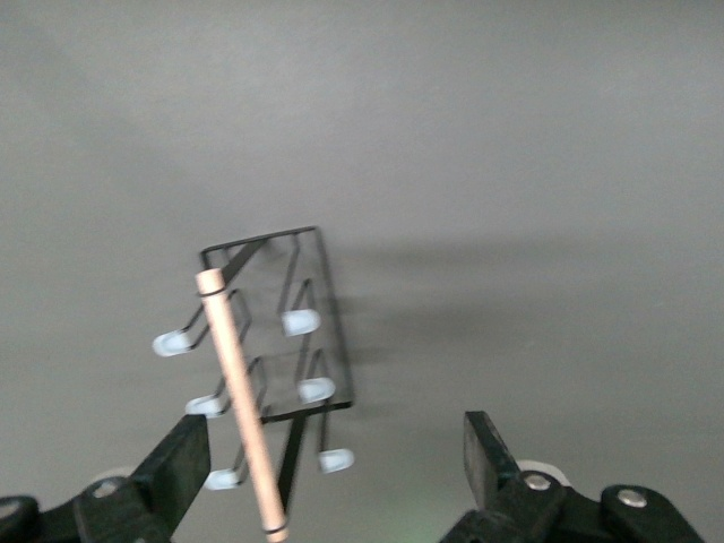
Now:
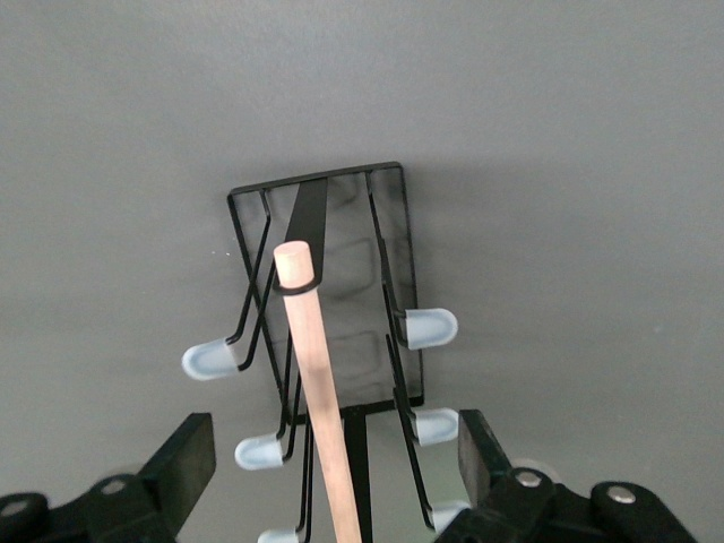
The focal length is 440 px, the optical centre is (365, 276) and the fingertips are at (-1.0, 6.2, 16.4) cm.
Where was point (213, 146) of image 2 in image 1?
[191, 220]
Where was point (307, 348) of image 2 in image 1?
[227, 342]
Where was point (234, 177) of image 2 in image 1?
[206, 239]
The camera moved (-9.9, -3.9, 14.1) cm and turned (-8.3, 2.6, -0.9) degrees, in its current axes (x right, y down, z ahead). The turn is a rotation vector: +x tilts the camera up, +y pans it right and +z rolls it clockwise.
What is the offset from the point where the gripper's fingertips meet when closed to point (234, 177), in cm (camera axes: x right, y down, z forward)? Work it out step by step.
Same point in image 1: (206, 239)
Lens distortion: small
With the camera's turn undone = (206, 239) rotated by (8.3, -2.6, 0.9) degrees = (180, 169)
Shift in x = 180 - 234 = -54 px
Pixels from centre = 180 - 365 = -185 px
Depth = (focal length · move right - pixels from centre · move ahead) / shift = (440 · (-9.9) - (-185) · 14.1) / (-54) = (-4356 - (-2608.5)) / (-54) = -1747.5 / (-54) = 32.4 cm
Right of the camera = (x - centre x) · depth / focal length = (234 - 365) · 32.4 / 440 = -9.6 cm
Down from the camera = (y - centre y) · depth / focal length = (177 - 276) · 32.4 / 440 = -7.3 cm
From the fingertips = (right, down, depth) - fingertips = (-9.6, -7.3, 32.4) - (-1.0, 6.2, 16.4) = (-8.6, -13.5, 16.0) cm
If I closed now, would that point be between the fingertips? no
